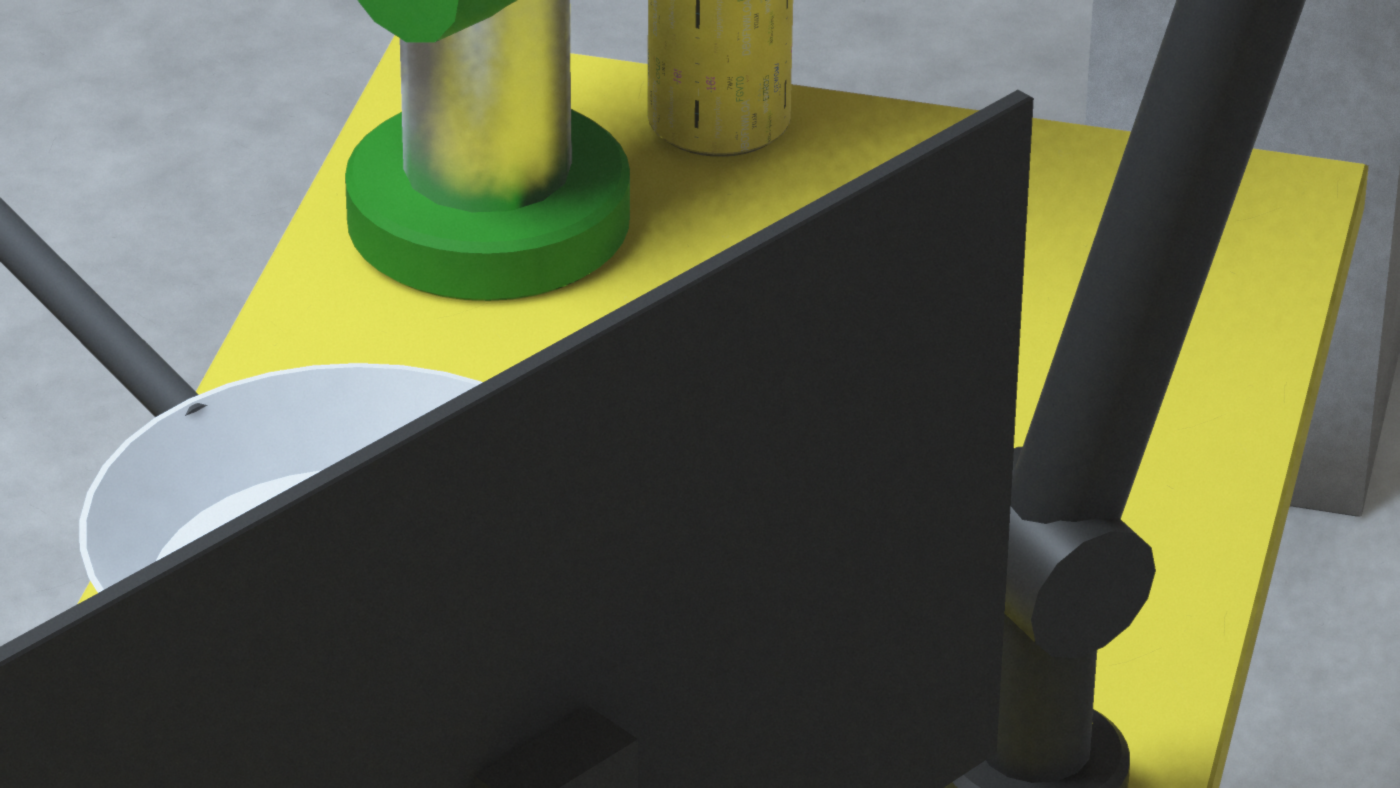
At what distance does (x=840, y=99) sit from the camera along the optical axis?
262.8 cm

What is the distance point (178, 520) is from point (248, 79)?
5.844 ft

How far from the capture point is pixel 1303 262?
2510 millimetres

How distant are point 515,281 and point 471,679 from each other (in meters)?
0.751

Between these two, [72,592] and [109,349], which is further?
[72,592]

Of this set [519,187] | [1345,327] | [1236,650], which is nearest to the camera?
[1236,650]

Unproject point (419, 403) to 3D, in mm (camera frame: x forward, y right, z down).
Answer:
(2353, -131, 4)

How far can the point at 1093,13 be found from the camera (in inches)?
134.59

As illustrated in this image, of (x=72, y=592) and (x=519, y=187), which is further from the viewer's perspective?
(x=72, y=592)

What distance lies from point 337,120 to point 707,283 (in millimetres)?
2316

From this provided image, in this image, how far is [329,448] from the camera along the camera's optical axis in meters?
2.357

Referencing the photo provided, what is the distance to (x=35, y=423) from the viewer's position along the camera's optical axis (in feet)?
12.102

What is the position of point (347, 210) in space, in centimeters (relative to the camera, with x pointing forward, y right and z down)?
(250.8, -17.5, -9.1)

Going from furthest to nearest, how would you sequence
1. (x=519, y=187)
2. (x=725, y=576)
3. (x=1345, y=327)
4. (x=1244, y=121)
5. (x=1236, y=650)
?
1. (x=1345, y=327)
2. (x=519, y=187)
3. (x=1236, y=650)
4. (x=1244, y=121)
5. (x=725, y=576)

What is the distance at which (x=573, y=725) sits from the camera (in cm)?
177.9

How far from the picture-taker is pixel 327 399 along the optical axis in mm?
2354

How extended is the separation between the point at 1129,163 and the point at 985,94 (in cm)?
206.5

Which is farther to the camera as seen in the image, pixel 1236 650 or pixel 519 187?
pixel 519 187

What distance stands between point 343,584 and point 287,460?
27.50 inches

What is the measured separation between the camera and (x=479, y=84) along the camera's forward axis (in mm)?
2434

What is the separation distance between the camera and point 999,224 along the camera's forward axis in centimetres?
184.3

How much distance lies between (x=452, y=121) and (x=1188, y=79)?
1.868 ft

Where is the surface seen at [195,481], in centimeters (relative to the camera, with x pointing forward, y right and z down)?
(232.9, -23.3, 4.0)
